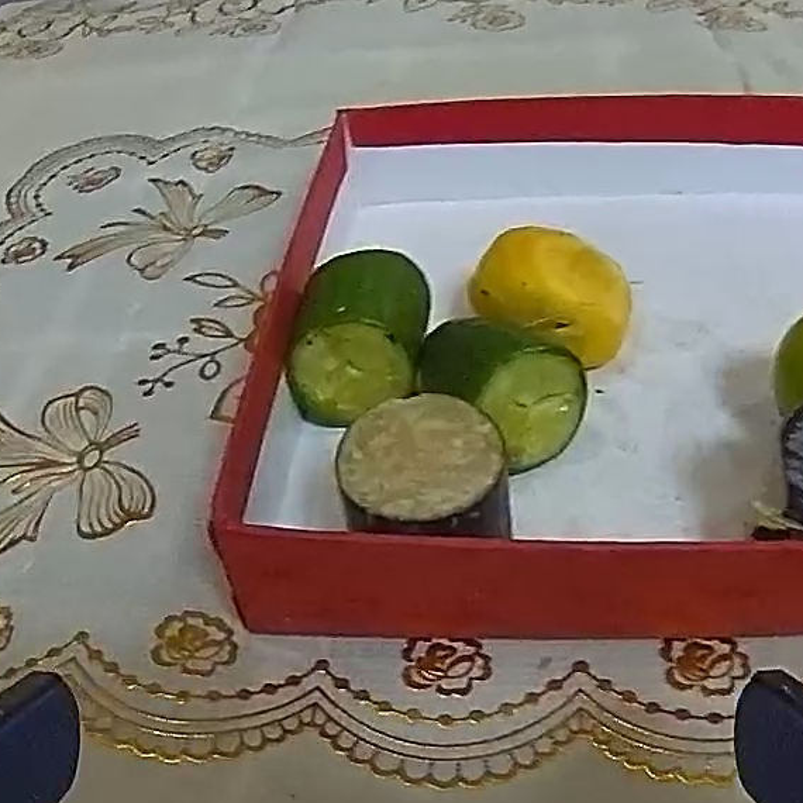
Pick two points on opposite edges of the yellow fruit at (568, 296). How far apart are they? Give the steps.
Actual size ≈ 4.1 cm
Endpoints: (483, 254), (627, 325)
Size in pixels = √((627 - 483)² + (325 - 254)²) = 161 px
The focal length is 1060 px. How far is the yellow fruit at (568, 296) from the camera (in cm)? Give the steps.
Depth = focal length × actual size / size in pixels = 1060 × 4.1 / 161 = 27.0 cm
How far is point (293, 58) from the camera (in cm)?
45.9
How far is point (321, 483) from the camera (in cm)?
24.6
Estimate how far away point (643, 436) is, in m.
0.251
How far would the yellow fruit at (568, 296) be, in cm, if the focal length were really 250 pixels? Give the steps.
Depth = focal length × actual size / size in pixels = 250 × 4.1 / 161 = 6.4 cm
